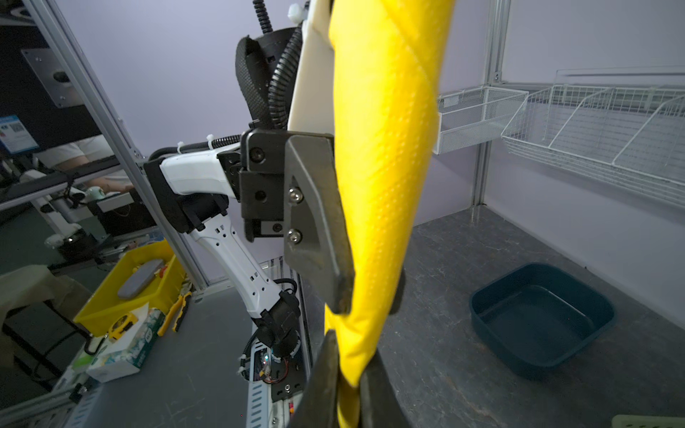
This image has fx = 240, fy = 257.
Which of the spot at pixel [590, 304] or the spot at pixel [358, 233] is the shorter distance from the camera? spot at pixel [358, 233]
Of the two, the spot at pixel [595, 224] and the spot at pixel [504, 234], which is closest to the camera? spot at pixel [595, 224]
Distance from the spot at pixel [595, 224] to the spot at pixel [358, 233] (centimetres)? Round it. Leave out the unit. 81
